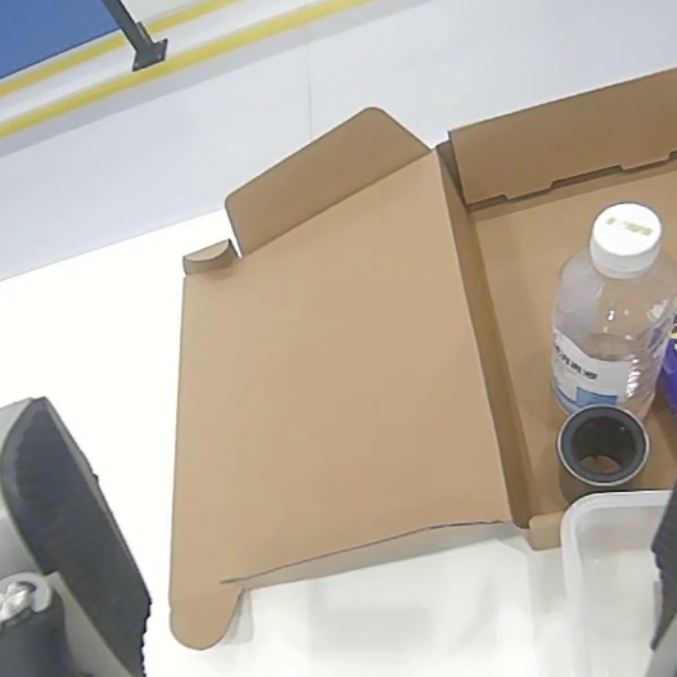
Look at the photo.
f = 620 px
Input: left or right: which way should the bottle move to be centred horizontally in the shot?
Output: Left
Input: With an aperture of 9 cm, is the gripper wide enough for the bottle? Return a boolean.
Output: True
